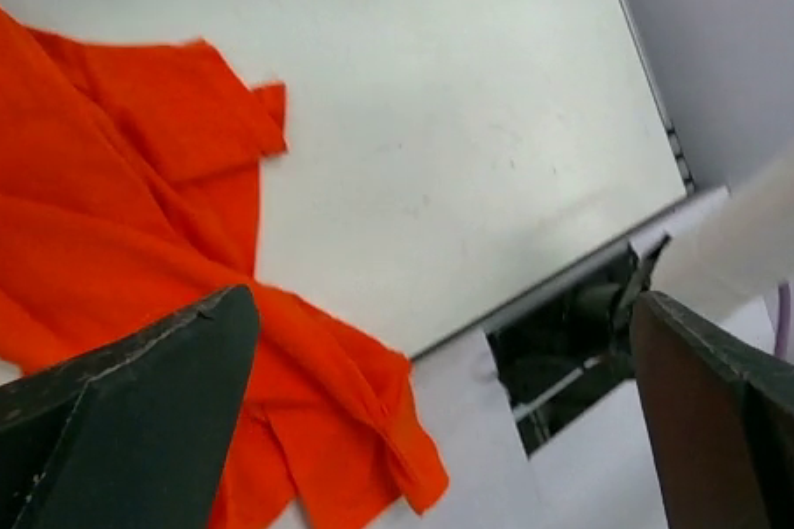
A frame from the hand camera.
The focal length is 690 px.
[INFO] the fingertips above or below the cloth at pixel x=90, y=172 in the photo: below
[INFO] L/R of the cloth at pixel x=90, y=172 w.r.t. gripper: left
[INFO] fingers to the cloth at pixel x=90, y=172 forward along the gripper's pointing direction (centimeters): 18.9
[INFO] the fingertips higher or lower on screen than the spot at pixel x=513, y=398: higher
